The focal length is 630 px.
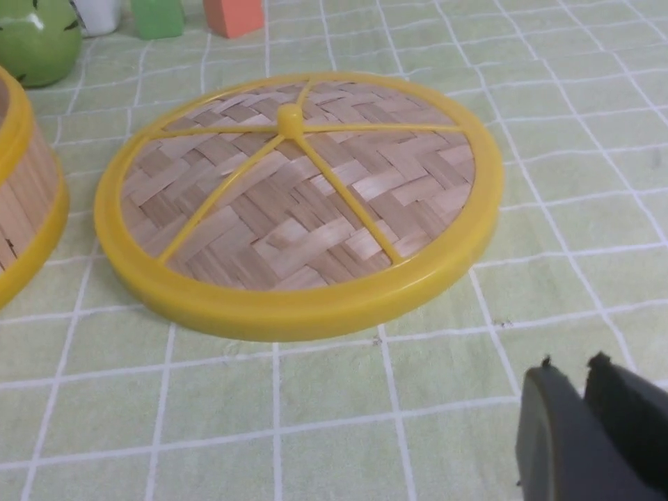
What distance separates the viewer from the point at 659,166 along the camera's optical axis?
0.37 meters

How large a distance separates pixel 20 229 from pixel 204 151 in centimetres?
10.8

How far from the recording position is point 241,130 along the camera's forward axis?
374 mm

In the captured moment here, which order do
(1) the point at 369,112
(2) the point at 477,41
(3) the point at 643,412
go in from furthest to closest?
(2) the point at 477,41 → (1) the point at 369,112 → (3) the point at 643,412

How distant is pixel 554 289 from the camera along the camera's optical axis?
1.008 ft

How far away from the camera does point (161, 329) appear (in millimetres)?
304

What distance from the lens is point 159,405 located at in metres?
0.27

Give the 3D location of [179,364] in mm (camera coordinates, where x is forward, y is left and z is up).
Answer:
(287, 71, -53)

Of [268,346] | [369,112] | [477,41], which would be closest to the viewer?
[268,346]

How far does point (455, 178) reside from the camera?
34.0 cm

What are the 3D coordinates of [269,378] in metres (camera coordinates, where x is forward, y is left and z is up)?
(0.279, 0.029, -0.057)

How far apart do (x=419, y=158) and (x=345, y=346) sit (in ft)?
0.40

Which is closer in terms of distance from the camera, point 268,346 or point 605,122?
point 268,346

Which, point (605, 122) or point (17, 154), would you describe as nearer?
point (17, 154)

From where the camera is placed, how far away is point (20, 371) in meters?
0.29

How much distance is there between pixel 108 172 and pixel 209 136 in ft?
0.21

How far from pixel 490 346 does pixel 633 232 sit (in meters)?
0.11

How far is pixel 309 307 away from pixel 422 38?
12.33 inches

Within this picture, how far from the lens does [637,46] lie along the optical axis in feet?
1.56

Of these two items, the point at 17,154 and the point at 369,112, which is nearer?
the point at 17,154

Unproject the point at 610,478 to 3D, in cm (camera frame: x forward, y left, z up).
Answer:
(8.8, -3.8, -3.1)

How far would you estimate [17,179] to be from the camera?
12.71 inches

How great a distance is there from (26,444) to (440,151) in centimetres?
25.3
